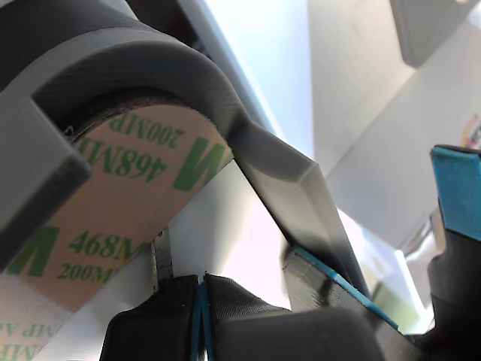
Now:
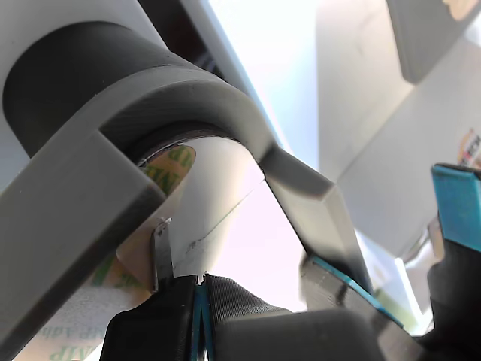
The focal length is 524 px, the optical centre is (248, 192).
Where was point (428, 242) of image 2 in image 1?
[431, 234]
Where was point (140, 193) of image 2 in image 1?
[58, 166]
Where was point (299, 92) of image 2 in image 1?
[291, 73]
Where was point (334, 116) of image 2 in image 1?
[330, 100]
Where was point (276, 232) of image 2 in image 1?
[250, 219]
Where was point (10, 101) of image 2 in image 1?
out of view
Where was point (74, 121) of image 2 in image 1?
[8, 90]
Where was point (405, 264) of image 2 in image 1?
[406, 257]
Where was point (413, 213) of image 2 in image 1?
[414, 203]
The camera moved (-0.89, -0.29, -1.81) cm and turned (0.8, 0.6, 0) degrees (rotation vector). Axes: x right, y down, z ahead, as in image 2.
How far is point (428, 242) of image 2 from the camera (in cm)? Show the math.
Match in image 1: (431, 234)
Lens distortion: too large to triangulate
Depth by eye: about 34.4 cm
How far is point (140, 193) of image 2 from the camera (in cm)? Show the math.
Match in image 1: (58, 166)
Lens distortion: too large to triangulate
Depth by eye: about 8.6 cm
